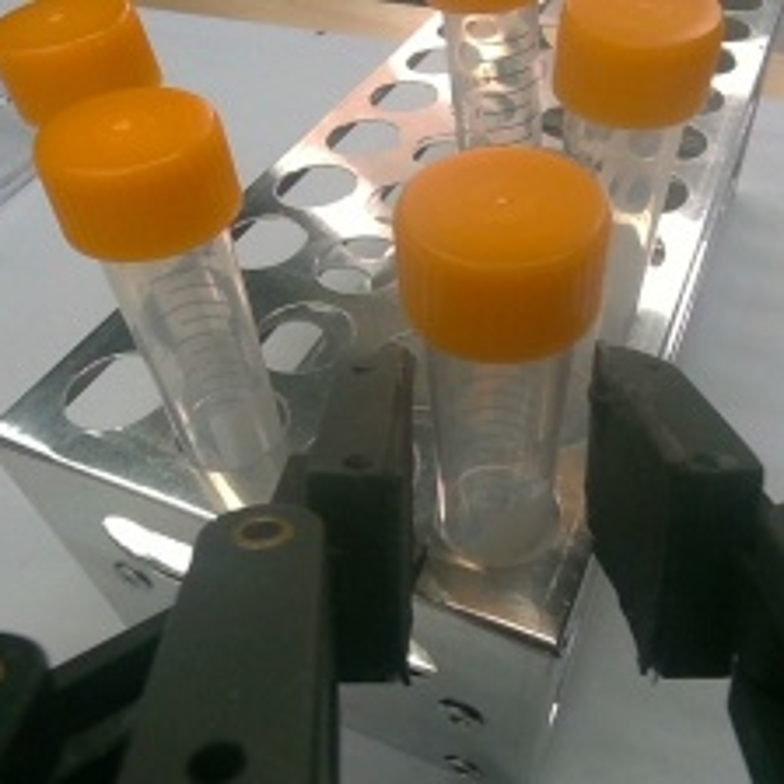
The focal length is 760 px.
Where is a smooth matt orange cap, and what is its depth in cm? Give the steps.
Position in the image: (635, 43)
Edges: (554, 64), (715, 64)
Apparent size = 715 - 554 = 161 px
True size ≈ 2.0 cm
Distance = focal length × true size / apparent size = 760 × 2.0 / 161 = 9.4 cm
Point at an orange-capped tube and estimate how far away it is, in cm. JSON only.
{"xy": [502, 208], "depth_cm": 6.5}
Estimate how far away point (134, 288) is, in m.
0.093
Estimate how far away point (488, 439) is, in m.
0.081
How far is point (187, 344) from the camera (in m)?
0.102
